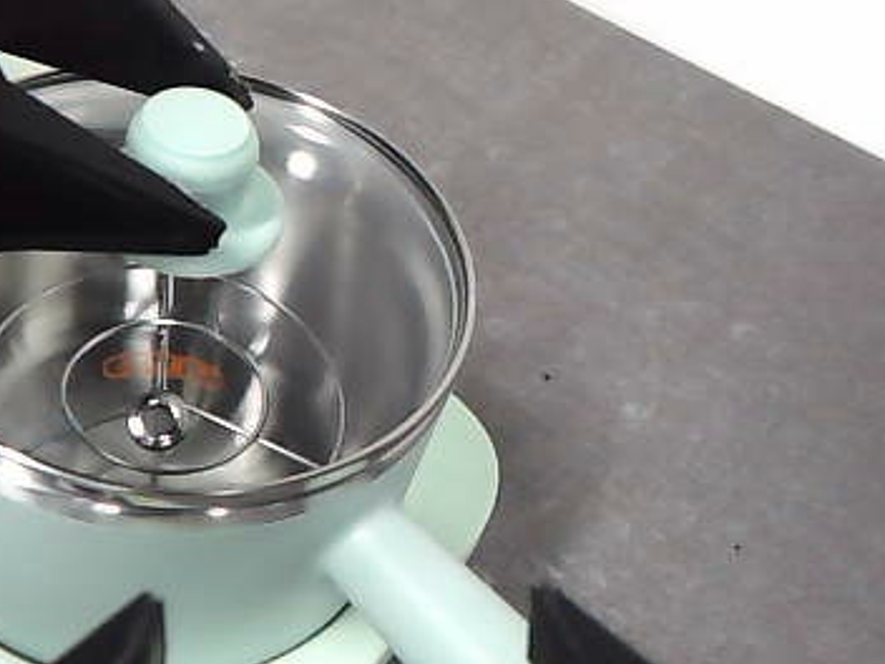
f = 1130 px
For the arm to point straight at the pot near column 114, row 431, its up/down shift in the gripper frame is 71 mm down.
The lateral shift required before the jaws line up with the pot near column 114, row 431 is 69 mm to the left.
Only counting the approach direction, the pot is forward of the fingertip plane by 205 mm.
